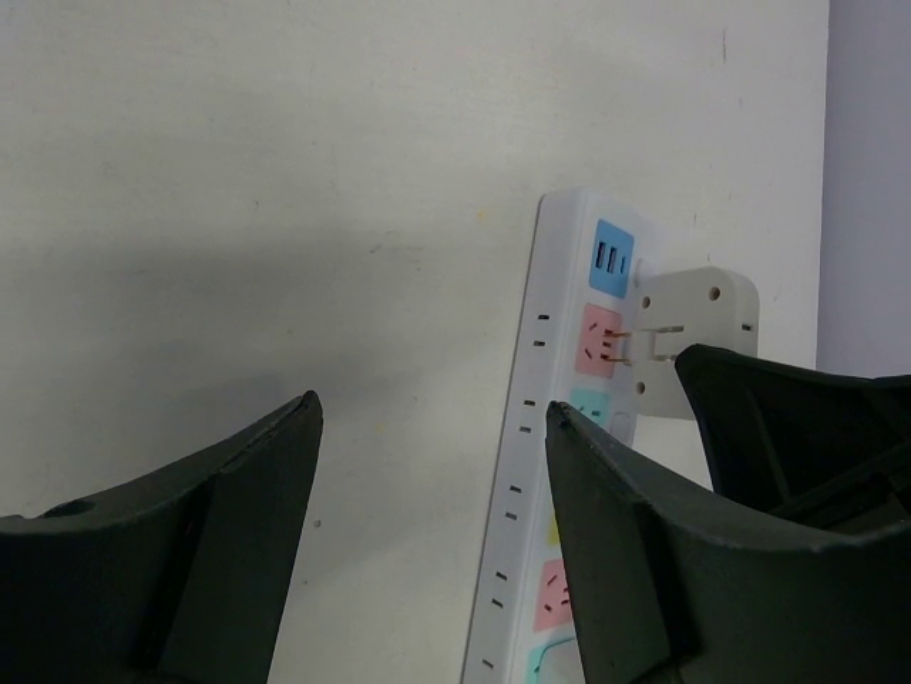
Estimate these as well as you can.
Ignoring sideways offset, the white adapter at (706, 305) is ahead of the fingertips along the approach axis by 78 millimeters.
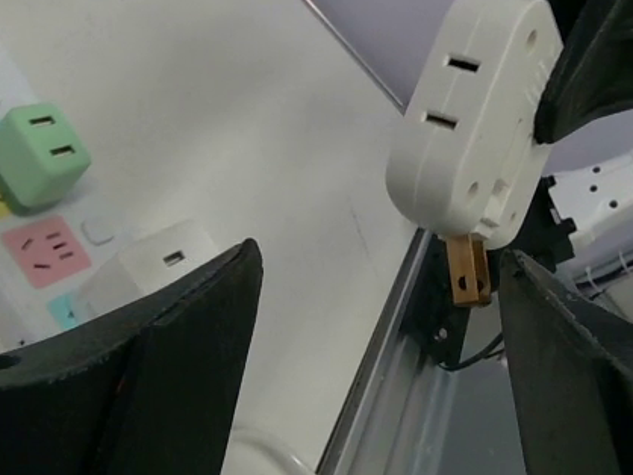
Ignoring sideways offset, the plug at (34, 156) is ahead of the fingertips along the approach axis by 107 millimeters.
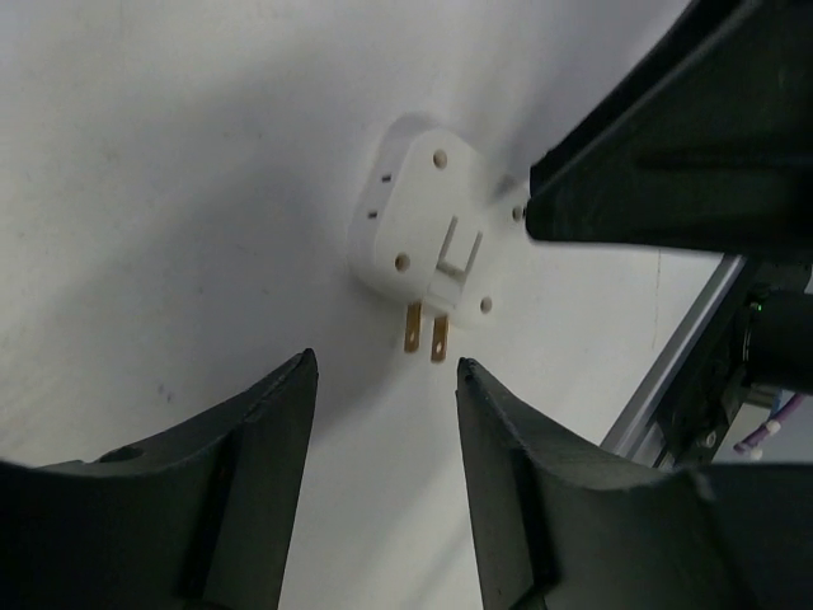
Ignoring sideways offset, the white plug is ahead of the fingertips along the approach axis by 43 millimeters.
